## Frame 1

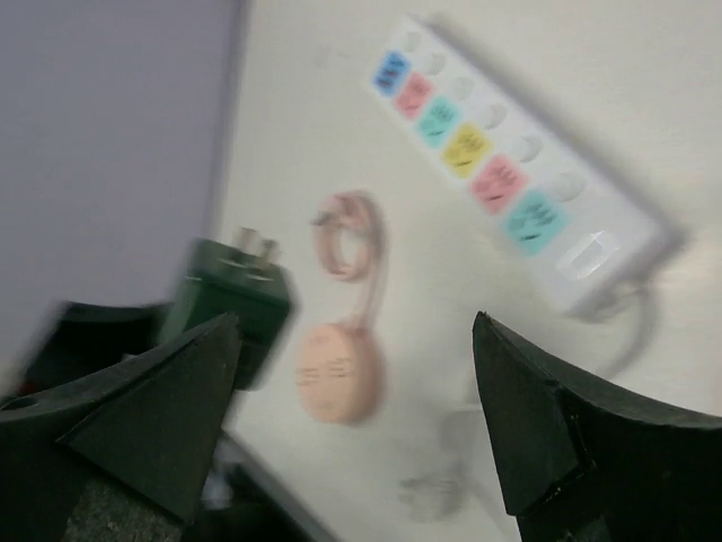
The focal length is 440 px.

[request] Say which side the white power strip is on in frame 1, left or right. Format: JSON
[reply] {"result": "right"}
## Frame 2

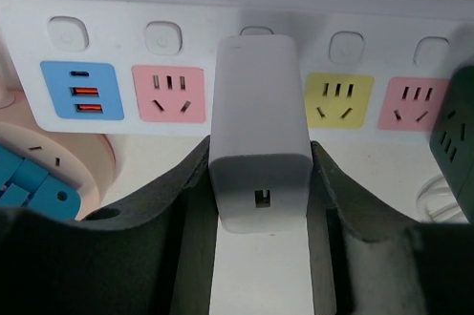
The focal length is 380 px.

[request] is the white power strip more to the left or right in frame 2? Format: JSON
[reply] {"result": "left"}
